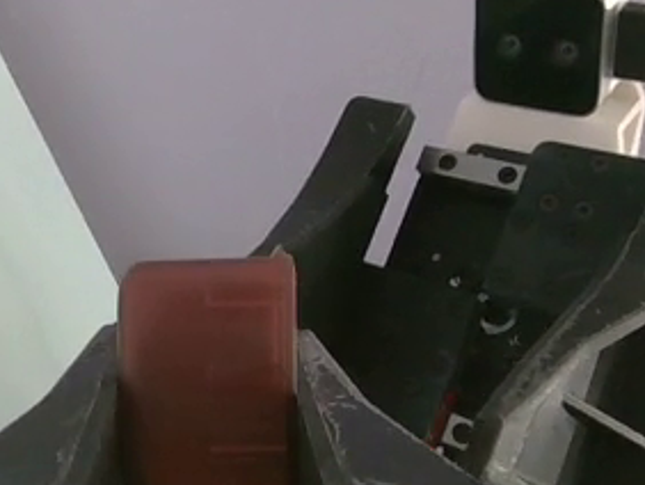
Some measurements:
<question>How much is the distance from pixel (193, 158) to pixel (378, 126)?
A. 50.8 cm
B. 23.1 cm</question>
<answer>A</answer>
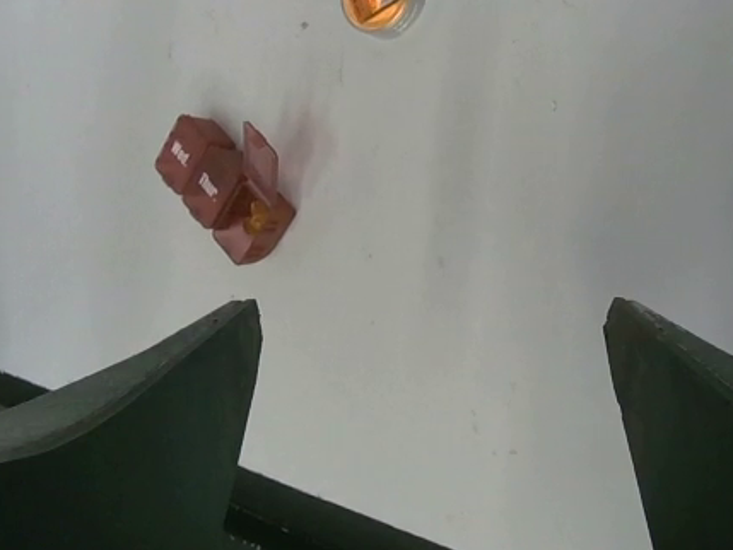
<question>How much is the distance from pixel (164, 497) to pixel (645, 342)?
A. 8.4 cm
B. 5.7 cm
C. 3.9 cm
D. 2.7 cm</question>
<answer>A</answer>
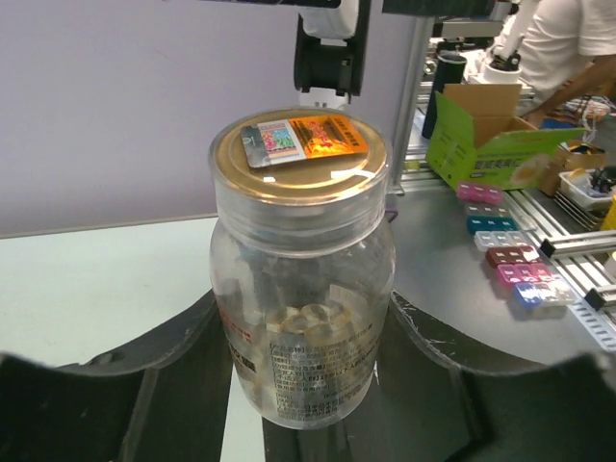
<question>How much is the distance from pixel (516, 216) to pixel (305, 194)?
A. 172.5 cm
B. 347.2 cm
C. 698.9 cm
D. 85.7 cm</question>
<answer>D</answer>
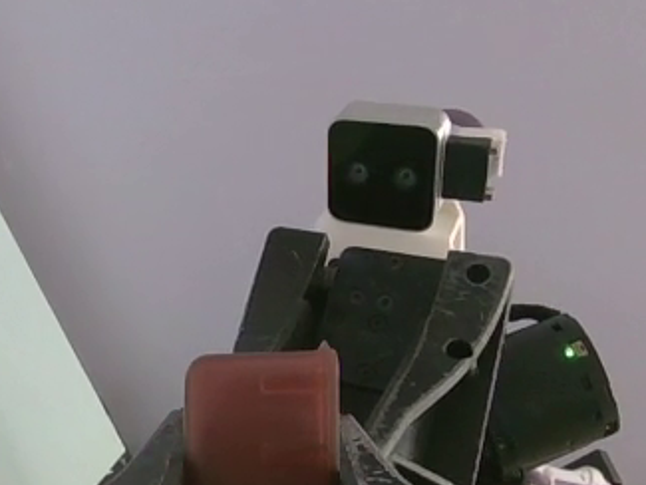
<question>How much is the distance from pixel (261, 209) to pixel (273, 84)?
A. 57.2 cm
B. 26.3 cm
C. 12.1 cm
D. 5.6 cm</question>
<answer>C</answer>
